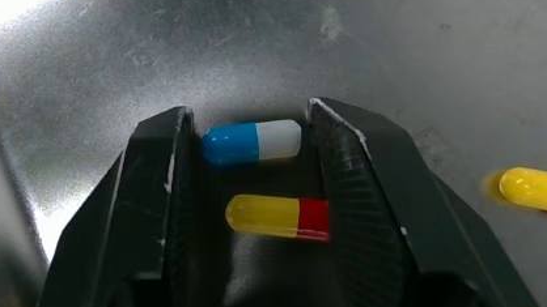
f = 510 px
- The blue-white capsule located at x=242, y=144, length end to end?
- Approximately 20 mm.
